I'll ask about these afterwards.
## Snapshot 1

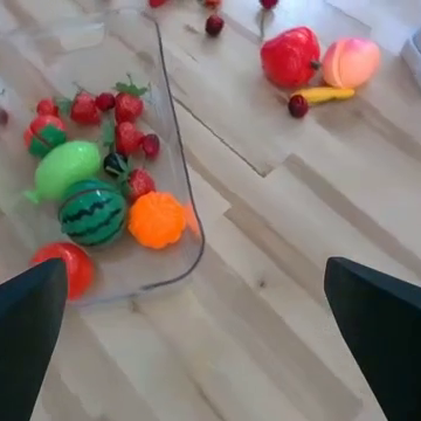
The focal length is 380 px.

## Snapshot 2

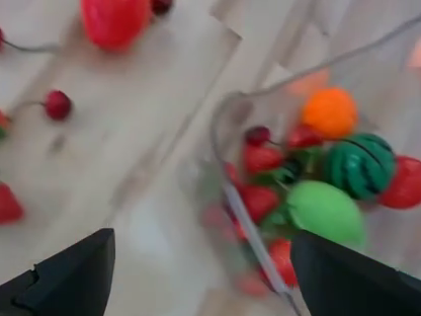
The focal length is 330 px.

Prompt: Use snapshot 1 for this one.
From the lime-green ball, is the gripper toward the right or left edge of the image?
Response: right

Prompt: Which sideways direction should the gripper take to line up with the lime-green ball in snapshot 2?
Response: right

